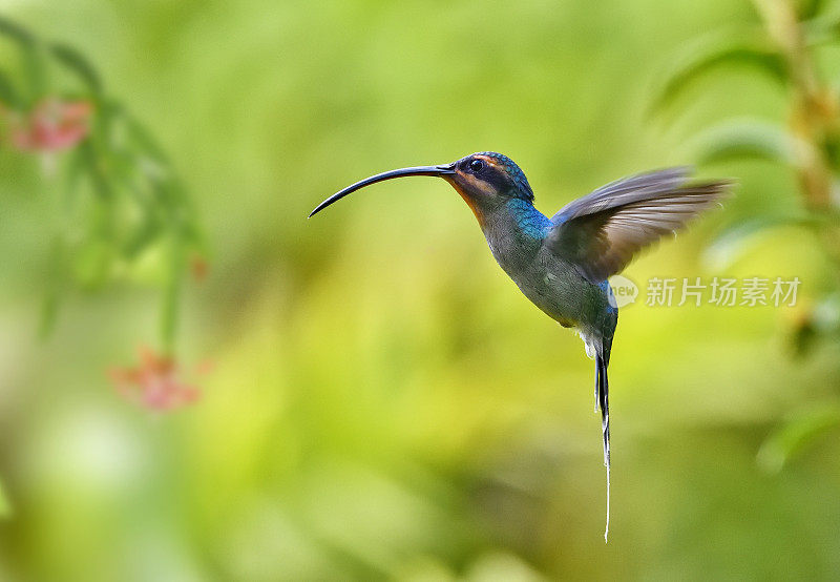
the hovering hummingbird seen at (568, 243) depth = 0.363m
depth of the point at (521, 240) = 0.353m
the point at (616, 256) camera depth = 0.356m
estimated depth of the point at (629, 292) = 0.344m
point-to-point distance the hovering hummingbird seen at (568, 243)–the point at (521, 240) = 0.016m
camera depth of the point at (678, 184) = 0.317m
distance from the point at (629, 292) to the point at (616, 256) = 0.015m
